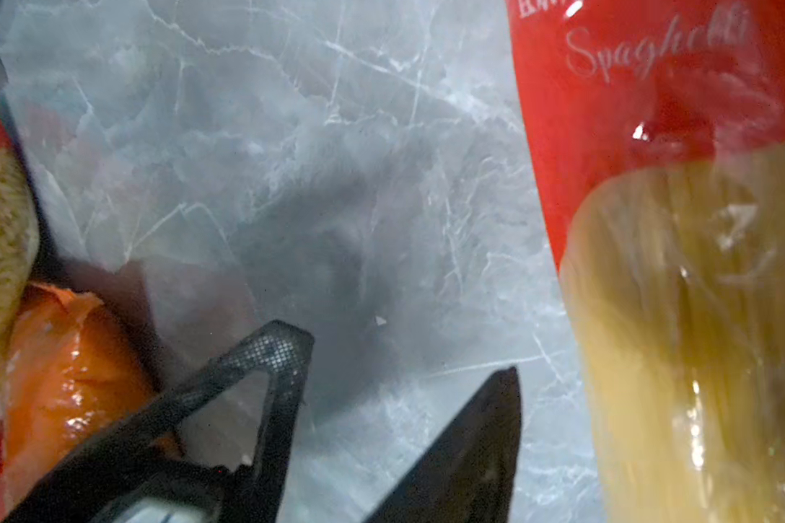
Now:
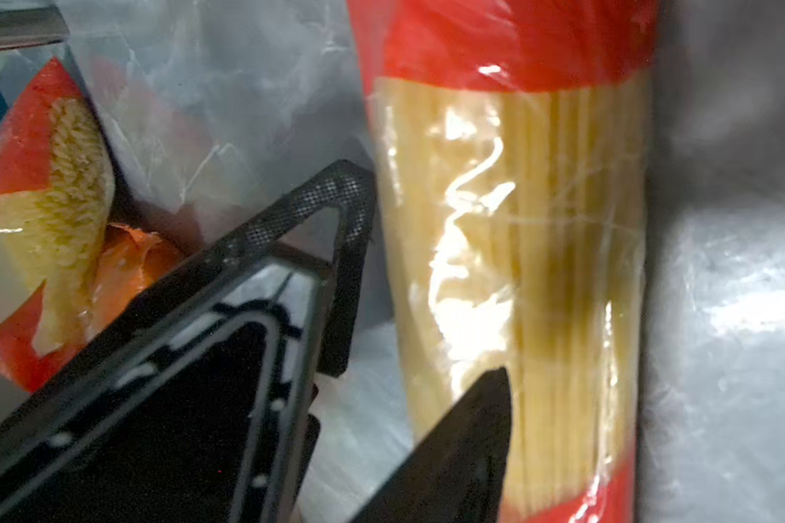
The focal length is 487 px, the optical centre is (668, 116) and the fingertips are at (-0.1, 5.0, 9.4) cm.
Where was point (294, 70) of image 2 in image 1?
[290, 137]
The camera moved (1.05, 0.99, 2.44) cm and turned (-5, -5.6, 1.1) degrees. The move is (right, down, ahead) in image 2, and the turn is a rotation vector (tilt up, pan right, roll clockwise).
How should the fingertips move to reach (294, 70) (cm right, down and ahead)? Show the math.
Same point in image 1: (290, 137)
Lens distortion: small
Corrected for the turn = (290, 137) rotated by (5, 5.6, -1.1) degrees = (361, 101)
Parallax in x = 361 − 294 = 67 px
Pixels from centre = 361 − 668 = -307 px
Depth = (focal length × move right − pixels from centre × move ahead) / parallax = (487 × 1.05 − (-307) × 2.44) / 67 = (511.35 − (-749.08)) / 67 = 1260.43 / 67 = 18.8 cm
Right of the camera ≈ -14.6 cm
Down from the camera ≈ -1.7 cm
Offset = (right, down, depth) − fingertips = (-14.6, -1.7, 18.8) − (-0.1, 5.0, 9.4) = (-14.5, -6.7, 9.4) cm
Would the fingertips close on that exact spot? no
